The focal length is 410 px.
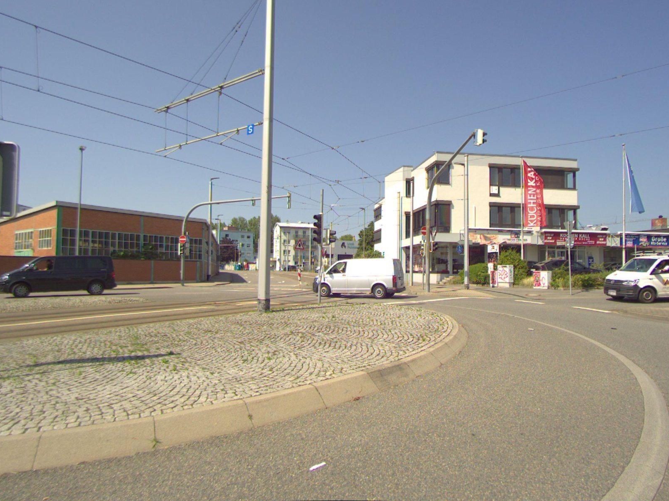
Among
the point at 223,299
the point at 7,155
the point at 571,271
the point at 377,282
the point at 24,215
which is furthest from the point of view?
the point at 24,215

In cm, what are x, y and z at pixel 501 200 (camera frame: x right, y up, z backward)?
(1539, 446, -3756)

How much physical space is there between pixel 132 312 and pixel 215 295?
6.71 m

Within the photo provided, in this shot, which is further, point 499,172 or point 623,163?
point 499,172

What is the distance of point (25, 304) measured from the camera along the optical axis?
14.1 m

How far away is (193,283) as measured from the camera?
32839mm

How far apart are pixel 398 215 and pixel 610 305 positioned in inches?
1153

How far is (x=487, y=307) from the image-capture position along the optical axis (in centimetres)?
1391

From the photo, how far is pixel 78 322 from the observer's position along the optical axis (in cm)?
1126

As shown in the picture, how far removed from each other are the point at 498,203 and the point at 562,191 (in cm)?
657

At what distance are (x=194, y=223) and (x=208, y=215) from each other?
226 cm

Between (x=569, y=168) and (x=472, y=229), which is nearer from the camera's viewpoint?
(x=472, y=229)

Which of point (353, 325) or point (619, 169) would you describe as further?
point (619, 169)

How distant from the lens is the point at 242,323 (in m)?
9.23

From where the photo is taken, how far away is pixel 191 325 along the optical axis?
9142mm

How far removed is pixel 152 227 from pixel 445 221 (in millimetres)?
29048

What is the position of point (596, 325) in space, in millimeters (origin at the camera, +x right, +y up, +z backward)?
(6454, -1787, -10008)

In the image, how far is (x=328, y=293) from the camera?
836 inches

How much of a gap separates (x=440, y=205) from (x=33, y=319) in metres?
31.4

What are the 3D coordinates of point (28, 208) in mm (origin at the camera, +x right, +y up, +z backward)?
(-23833, 3108, -32531)

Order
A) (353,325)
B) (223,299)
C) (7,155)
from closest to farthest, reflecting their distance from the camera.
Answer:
(7,155)
(353,325)
(223,299)

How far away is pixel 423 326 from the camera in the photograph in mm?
8012

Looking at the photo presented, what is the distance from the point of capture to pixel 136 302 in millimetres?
16265
